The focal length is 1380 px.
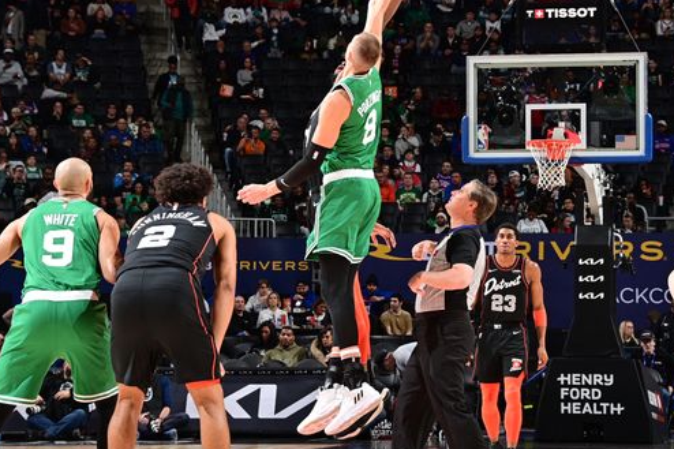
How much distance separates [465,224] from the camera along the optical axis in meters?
8.52

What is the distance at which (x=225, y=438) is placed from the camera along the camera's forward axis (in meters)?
7.06

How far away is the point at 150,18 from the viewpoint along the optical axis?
2675 centimetres

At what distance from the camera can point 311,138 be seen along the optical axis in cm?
727

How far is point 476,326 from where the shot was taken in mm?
12717

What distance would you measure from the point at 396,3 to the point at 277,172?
1338cm

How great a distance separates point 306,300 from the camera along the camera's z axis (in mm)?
18726

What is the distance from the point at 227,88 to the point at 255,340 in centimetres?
680

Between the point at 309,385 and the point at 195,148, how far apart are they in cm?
746

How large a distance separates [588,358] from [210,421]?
8.31 meters

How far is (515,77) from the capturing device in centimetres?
1560

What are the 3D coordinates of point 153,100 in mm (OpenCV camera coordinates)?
(-3094, -2096, 23316)

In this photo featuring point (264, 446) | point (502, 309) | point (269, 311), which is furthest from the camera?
point (269, 311)

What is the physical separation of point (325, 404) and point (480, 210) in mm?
1726

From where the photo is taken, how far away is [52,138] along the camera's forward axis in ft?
71.1

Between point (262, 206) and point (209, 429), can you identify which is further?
point (262, 206)

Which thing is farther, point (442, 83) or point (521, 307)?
point (442, 83)

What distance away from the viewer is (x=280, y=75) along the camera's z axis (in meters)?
24.0

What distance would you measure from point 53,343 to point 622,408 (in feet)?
28.0

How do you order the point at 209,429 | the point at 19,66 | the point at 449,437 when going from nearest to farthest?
the point at 209,429, the point at 449,437, the point at 19,66

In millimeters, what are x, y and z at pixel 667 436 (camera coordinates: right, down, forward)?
(3687, 2357, 15336)

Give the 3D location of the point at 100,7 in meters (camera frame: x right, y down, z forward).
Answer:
(-4.28, -3.92, 24.97)
